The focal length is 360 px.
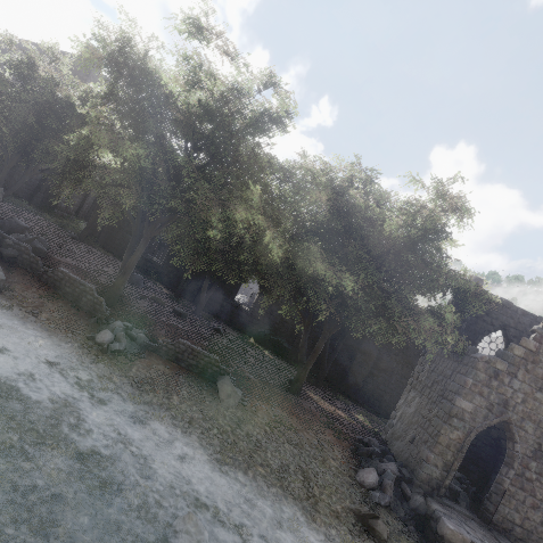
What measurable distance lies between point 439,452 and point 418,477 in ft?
4.32

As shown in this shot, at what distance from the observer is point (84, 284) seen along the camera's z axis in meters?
14.4

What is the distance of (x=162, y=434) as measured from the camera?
10.5m

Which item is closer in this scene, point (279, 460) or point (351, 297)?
point (279, 460)

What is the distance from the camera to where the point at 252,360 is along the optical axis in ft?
66.1

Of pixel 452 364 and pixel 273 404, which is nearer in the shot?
pixel 273 404

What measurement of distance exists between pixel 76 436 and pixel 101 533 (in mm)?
2589

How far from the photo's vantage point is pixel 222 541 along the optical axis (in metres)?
8.41

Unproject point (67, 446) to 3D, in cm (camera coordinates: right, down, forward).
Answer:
(-486, 419, 853)

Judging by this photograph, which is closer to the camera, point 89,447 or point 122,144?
point 89,447

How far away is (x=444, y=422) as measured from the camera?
1471cm

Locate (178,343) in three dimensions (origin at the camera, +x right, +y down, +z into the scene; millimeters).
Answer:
(-3722, 2865, 14379)

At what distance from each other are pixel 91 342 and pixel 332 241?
425 inches

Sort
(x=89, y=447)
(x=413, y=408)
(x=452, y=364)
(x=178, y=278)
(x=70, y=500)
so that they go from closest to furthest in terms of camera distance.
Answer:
1. (x=70, y=500)
2. (x=89, y=447)
3. (x=452, y=364)
4. (x=413, y=408)
5. (x=178, y=278)

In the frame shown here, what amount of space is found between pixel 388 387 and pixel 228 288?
1480cm

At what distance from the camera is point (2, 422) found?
8.26m

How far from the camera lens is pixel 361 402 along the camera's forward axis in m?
28.3

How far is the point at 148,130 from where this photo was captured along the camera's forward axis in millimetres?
14049

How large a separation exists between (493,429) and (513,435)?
509 cm

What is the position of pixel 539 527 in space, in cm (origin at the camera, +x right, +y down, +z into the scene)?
(1022, 981, 1394)

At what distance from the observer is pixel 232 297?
96.9ft

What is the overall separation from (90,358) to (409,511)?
1280cm

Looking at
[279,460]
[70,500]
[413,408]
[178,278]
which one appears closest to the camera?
[70,500]
